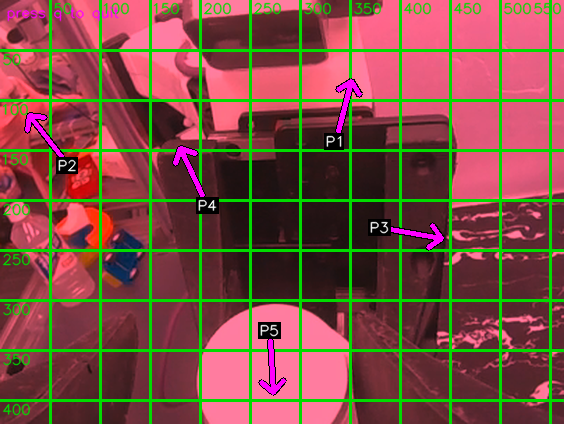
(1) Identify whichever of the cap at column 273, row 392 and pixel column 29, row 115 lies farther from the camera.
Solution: pixel column 29, row 115
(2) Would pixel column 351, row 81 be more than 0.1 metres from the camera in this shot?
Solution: yes
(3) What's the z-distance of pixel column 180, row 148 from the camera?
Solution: around 0.194 metres
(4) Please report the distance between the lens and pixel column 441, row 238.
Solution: around 0.188 metres
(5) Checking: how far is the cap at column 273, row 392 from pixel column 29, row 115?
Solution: around 1.404 metres
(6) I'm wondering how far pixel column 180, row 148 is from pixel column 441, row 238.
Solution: around 0.095 metres
